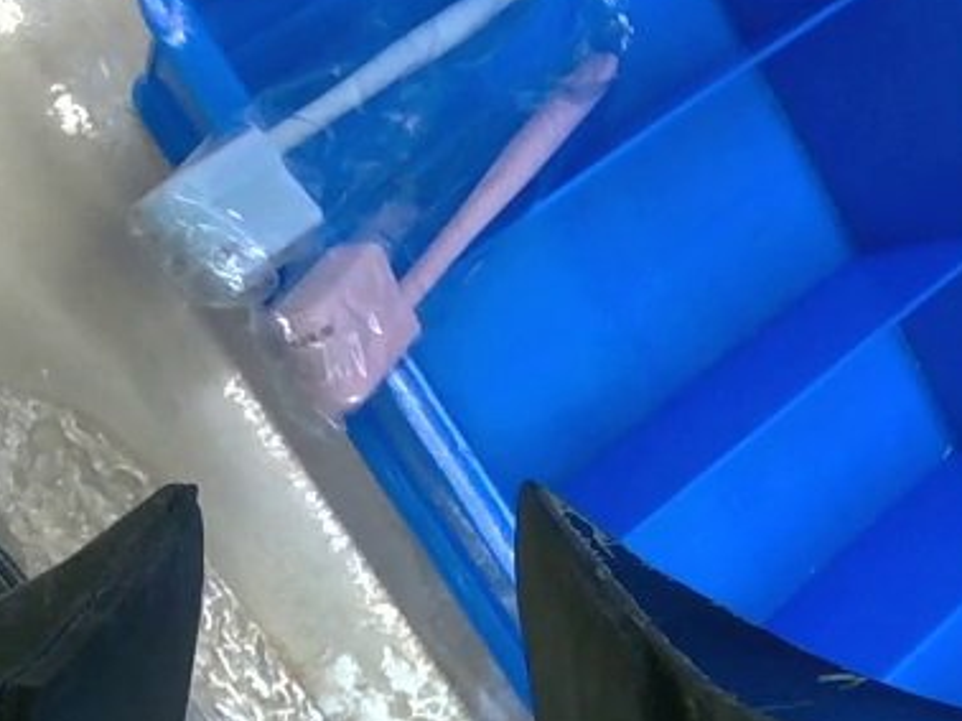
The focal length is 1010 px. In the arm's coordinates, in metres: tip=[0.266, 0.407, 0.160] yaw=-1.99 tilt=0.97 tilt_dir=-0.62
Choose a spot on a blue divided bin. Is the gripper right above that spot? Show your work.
Blue divided bin: at (813, 319)
Where the gripper would land: (221, 476)
Gap right in the image ≈ 0.179 m
Gap up in the image ≈ 0.048 m
Image right, in the arm's axes = (cos(yaw), sin(yaw)) = (cos(-1.99), sin(-1.99)) = (-0.407, -0.913)
Image up, in the arm's axes = (-sin(yaw), cos(yaw)) = (0.913, -0.407)
Move = gap right · image right + gap up · image up = 0.179 · (-0.407, -0.913) + 0.048 · (0.913, -0.407) = (-0.029, -0.183) m
Goal = tip + move = (0.266, 0.407) + (-0.029, -0.183) = (0.237, 0.224) m
Length of the move = √((-0.029)² + (-0.183)²) = 0.185 m
Lined up (within 0.02 m)? 0.185 ≥ 0.02, so no
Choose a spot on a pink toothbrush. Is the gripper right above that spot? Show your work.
Pink toothbrush: at (349, 324)
Where the gripper would land: (221, 476)
Gap right in the image ≈ 0.007 m
Gap up in the image ≈ 0.031 m
Image right, in the arm's axes = (cos(yaw), sin(yaw)) = (cos(-1.99), sin(-1.99)) = (-0.407, -0.913)
Image up, in the arm's axes = (-sin(yaw), cos(yaw)) = (0.913, -0.407)
Move = gap right · image right + gap up · image up = 0.007 · (-0.407, -0.913) + 0.031 · (0.913, -0.407) = (0.025, -0.019) m
Goal = tip + move = (0.266, 0.407) + (0.025, -0.019) = (0.291, 0.388) m
Length of the move = √(0.025² + (-0.019)²) = 0.031 m
Lined up (within 0.02 m)? 0.031 ≥ 0.02, so no
